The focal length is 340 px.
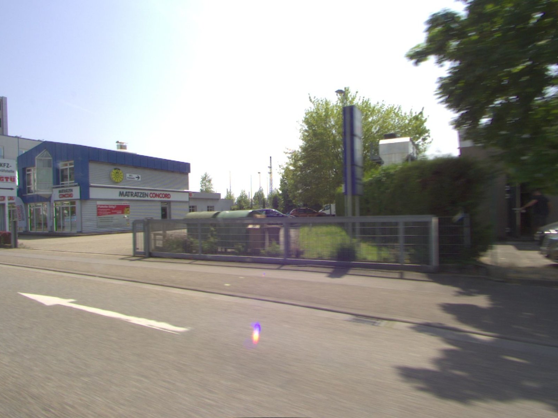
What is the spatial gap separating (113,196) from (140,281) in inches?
897

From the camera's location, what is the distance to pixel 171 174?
33.8m

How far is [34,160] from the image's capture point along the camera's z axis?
28.7 metres

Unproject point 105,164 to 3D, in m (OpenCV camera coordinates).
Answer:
(-14.11, -3.44, 27.59)

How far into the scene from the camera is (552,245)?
827 centimetres

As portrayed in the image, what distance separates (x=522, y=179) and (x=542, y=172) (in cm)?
77

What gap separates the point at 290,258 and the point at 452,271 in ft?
13.0

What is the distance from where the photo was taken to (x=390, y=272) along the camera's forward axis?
305 inches

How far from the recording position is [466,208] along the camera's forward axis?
790 centimetres

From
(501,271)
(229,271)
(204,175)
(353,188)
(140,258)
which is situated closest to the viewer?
(501,271)

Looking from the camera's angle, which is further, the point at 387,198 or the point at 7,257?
the point at 7,257

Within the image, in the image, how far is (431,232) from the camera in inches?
303

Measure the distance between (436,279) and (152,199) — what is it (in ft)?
94.7

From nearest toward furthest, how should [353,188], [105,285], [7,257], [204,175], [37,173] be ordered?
[105,285] → [353,188] → [7,257] → [37,173] → [204,175]

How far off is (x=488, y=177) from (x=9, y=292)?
1056 cm

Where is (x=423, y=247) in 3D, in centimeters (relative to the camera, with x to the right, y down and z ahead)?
(360, 93, 858)

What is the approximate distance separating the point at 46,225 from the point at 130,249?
74.0 ft

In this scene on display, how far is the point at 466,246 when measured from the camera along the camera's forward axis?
7.70 meters

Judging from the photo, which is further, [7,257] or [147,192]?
[147,192]

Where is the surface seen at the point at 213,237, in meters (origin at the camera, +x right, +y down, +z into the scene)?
(-2.02, 0.85, 10.53)

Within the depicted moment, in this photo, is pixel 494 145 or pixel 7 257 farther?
pixel 7 257

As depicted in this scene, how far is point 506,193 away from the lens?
13668mm

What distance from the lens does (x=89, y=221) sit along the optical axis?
86.1 ft
